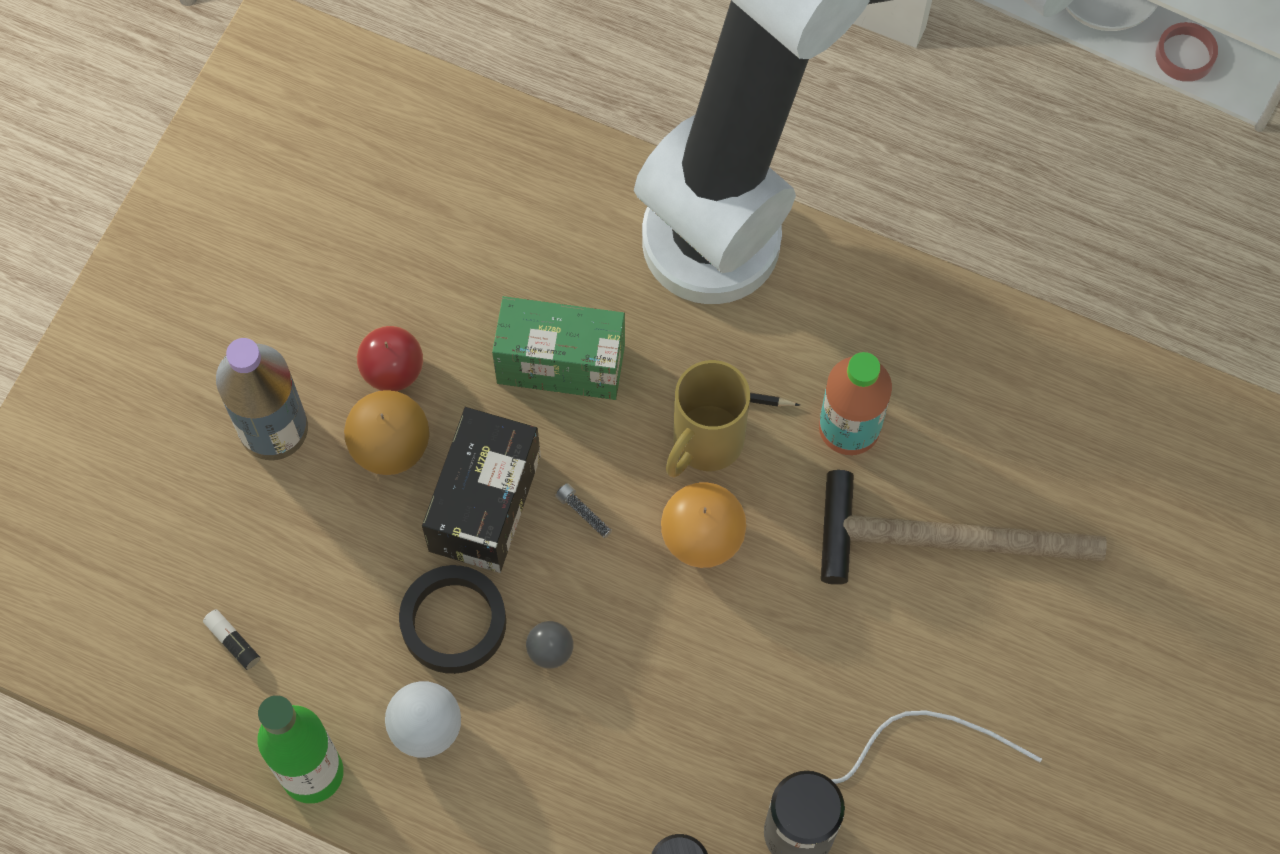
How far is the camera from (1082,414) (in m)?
2.260

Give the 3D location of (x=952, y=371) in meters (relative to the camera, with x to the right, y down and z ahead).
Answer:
(0.317, -0.056, 2.276)

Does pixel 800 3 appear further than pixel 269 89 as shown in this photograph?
No

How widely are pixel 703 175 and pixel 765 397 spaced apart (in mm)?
246

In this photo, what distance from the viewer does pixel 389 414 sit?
2.176 metres

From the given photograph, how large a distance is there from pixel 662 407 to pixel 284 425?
377 millimetres

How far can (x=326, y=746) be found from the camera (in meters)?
2.010

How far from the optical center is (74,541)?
7.246ft

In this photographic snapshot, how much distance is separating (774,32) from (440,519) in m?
0.561

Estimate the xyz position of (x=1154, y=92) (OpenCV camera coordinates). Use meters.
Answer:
(0.795, -0.517, 3.470)

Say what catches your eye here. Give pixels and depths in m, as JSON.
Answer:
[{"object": "battery", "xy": [231, 639], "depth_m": 2.154}]

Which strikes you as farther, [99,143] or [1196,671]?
[99,143]

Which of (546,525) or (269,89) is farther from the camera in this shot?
(269,89)

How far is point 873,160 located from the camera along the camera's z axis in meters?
3.426

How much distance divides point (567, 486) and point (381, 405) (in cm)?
19.9

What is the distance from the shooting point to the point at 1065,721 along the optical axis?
214.5cm

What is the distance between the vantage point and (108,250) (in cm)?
232.4

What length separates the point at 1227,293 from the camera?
10.979 ft
